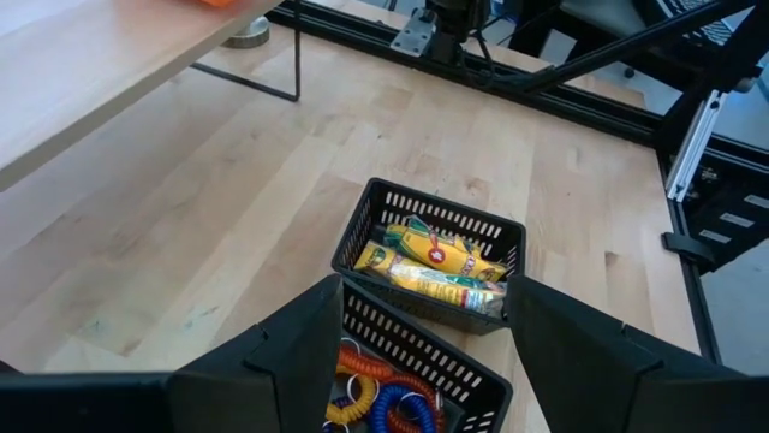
### What distance is the black basket at <391, 202> from the camera at?
A) 679 mm
B) 384 mm
B)

### If I wanted my jaws lined up with the black basket at <391, 202>, how far would I slide sideways? Answer in mm. A rough figure will do.
left by 8 mm

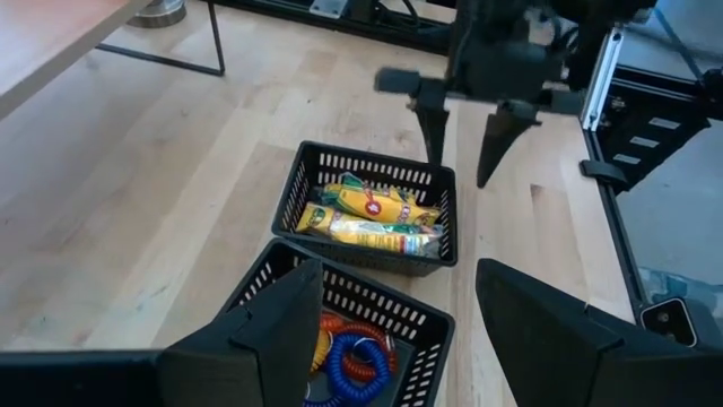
### What distance is the black basket at <322, 162> from the camera at?
A) 245 mm
B) 106 mm
C) 161 mm
D) 372 mm
D)

### If I wanted my jaws lined up with the black basket at <322, 162>, how far would I slide sideways?
A) right by 54 mm
B) left by 54 mm
B)

